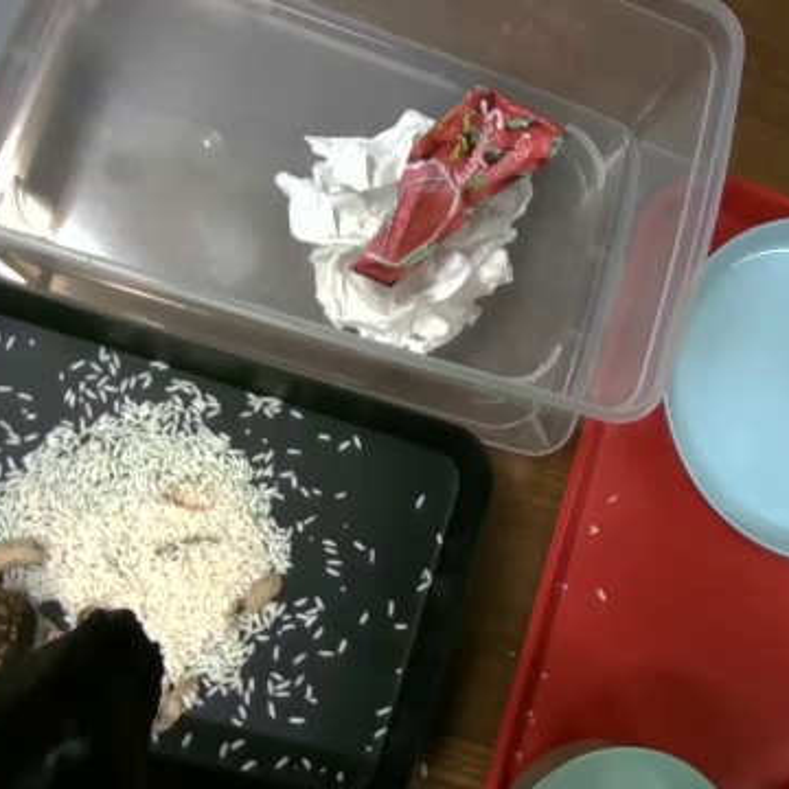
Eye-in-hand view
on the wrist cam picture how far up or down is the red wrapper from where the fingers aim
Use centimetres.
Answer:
Up by 1.8 centimetres
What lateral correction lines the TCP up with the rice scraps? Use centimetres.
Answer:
Left by 16.7 centimetres
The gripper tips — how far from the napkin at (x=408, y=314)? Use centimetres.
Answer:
About 22.9 centimetres
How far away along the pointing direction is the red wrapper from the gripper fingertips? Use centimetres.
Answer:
About 27.3 centimetres
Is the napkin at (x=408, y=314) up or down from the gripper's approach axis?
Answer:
Down
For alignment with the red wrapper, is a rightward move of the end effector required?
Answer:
Nope
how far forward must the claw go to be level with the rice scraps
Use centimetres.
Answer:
About 18.9 centimetres
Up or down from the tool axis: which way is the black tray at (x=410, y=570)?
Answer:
Down
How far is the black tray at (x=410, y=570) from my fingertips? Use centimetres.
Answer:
About 25.3 centimetres
